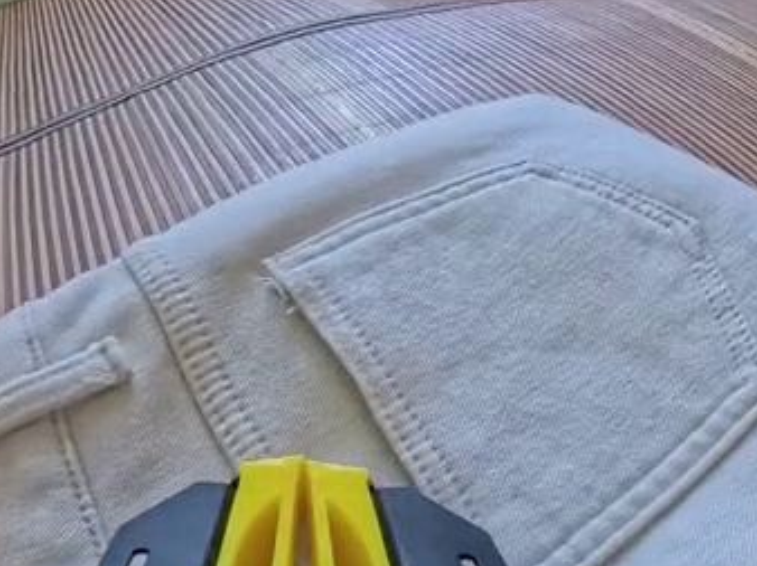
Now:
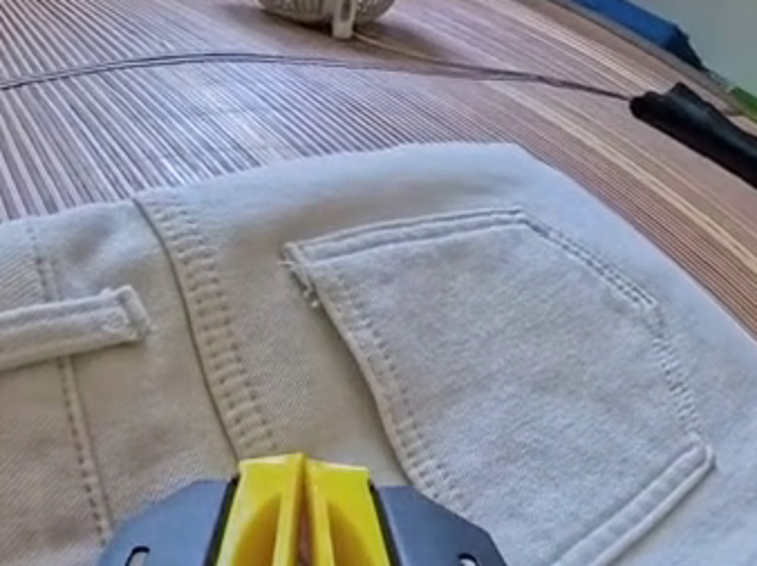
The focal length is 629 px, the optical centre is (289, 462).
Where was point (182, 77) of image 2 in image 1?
[280, 59]
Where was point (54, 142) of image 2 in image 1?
[153, 158]
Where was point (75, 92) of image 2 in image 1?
[176, 98]
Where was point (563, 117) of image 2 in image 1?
[699, 21]
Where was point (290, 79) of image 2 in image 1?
[392, 38]
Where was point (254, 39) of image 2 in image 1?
out of view
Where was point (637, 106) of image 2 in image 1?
out of view
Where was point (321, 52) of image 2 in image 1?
out of view
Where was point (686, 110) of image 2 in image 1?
out of view
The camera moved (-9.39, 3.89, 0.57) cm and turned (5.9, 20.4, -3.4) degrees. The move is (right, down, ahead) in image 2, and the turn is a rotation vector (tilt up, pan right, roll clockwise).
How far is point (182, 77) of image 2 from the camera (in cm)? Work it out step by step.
In image 1: (280, 59)
Lens distortion: too large to triangulate
Depth by eye ≈ 66.4 cm
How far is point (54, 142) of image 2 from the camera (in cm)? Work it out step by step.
In image 1: (153, 158)
Lens distortion: too large to triangulate
Depth by eye ≈ 51.0 cm
